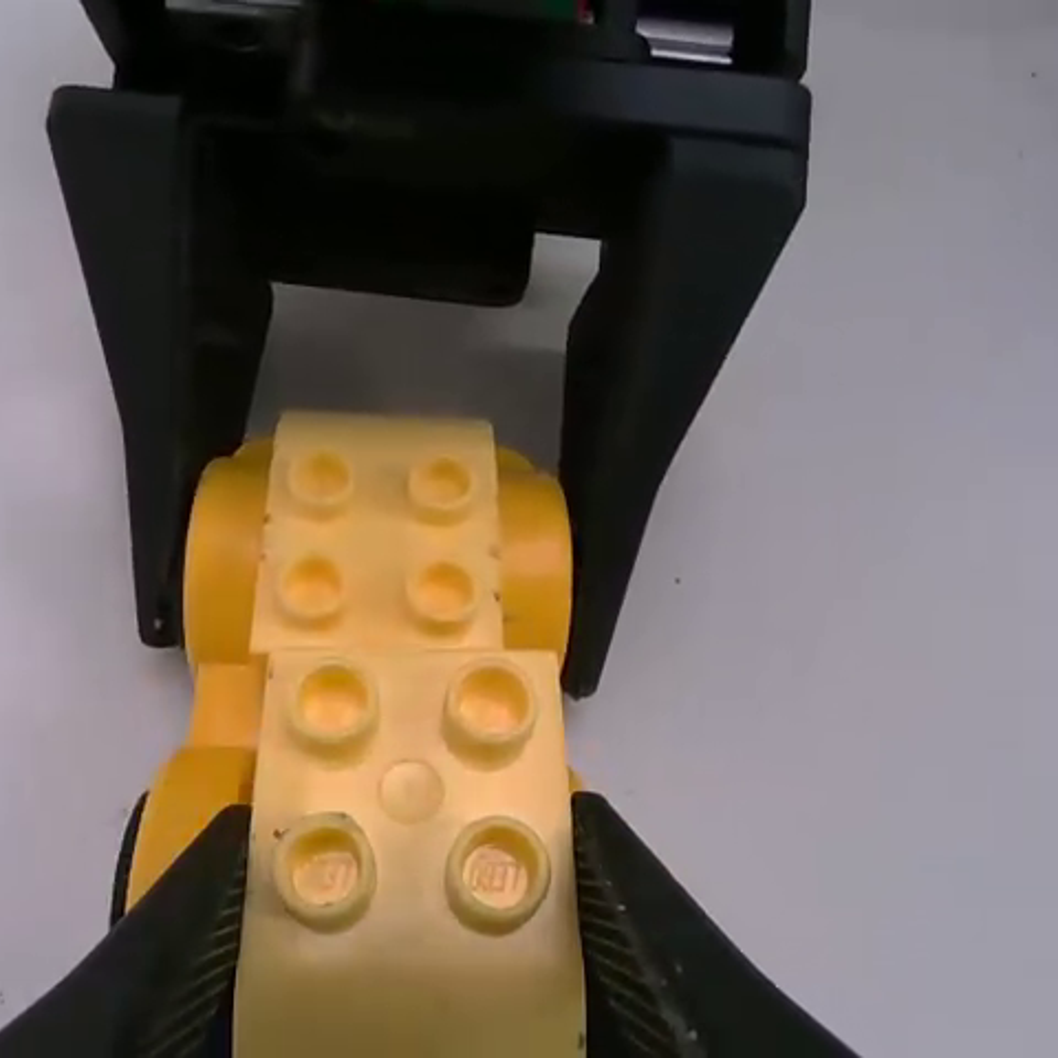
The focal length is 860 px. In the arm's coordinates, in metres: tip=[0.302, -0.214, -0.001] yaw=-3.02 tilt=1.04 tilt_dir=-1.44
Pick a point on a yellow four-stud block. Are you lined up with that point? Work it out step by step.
Yellow four-stud block: pixel (408, 772)
Going straight down, the gripper lands at: (411, 849)
Gap right in the image ~ 0.001 m
Gap up in the image ~ 0.005 m
Image right, in the arm's axes = (cos(yaw), sin(yaw)) = (cos(-3.02), sin(-3.02)) = (-0.993, -0.121)
Image up, in the arm's axes = (-sin(yaw), cos(yaw)) = (0.121, -0.993)
Move = gap right * image right + gap up * image up = 0.001 * (-0.993, -0.121) + 0.005 * (0.121, -0.993) = (0.000, -0.005) m
New position = tip + move = (0.302, -0.214) + (0.000, -0.005) = (0.302, -0.219) m
Length of the move = sqrt(0.000**2 + (-0.005)**2) = 0.005 m
Lined up (within 0.02 m)? 0.005 < 0.02, so yes
